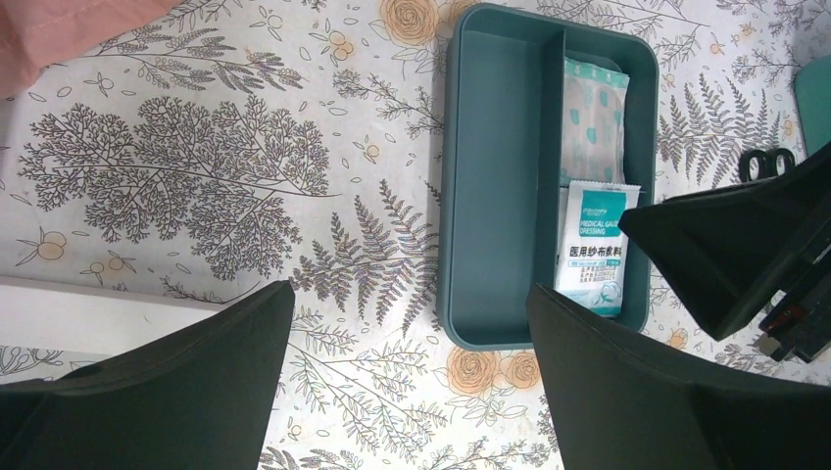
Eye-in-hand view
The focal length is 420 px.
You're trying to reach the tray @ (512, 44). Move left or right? Right
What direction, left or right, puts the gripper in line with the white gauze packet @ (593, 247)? Right
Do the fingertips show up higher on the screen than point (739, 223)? No
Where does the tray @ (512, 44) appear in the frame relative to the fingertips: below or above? Above
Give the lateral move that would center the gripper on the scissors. Right: 30.6 cm
